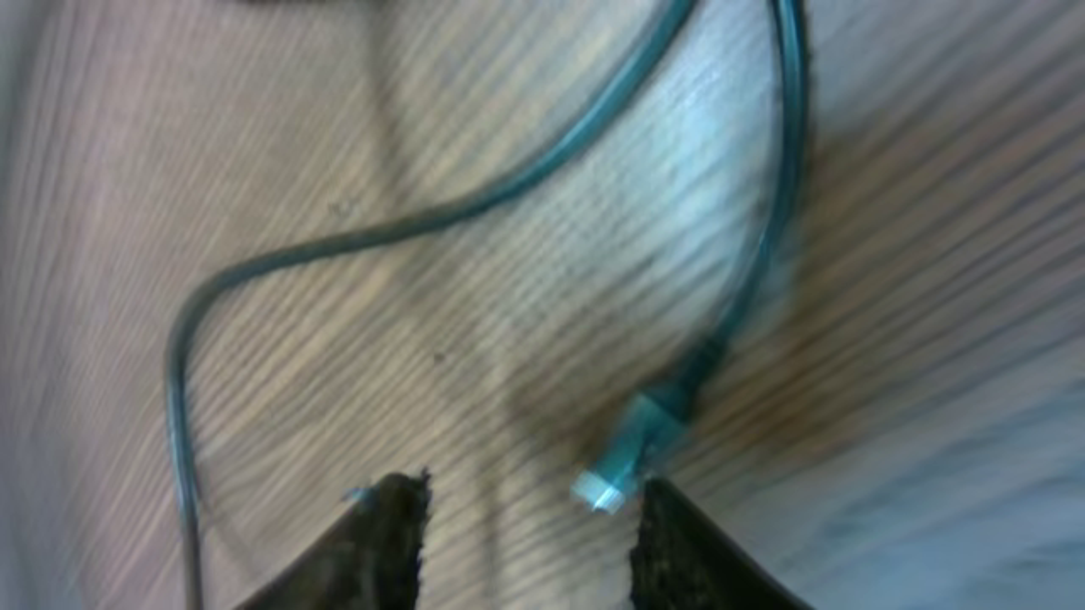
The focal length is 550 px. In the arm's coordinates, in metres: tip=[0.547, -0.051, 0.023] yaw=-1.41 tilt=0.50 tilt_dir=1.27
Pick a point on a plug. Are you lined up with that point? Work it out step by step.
Plug: pixel (619, 466)
Going straight down, the gripper lands at: (590, 442)
Offset right in the image ≈ 0.008 m
Offset up in the image ≈ -0.003 m
Image right, in the arm's axes = (cos(yaw), sin(yaw)) = (cos(-1.41), sin(-1.41)) = (0.160, -0.987)
Image up, in the arm's axes = (-sin(yaw), cos(yaw)) = (0.987, 0.160)
Move = offset right × image right + offset up × image up = 0.008 × (0.160, -0.987) + (-0.003) × (0.987, 0.160) = (-0.002, -0.008) m
Goal = tip + move = (0.547, -0.051) + (-0.002, -0.008) = (0.545, -0.059) m
Length of the move = √((-0.002)² + (-0.008)²) = 0.008 m
Lined up (within 0.02 m)? 0.008 < 0.02, so yes
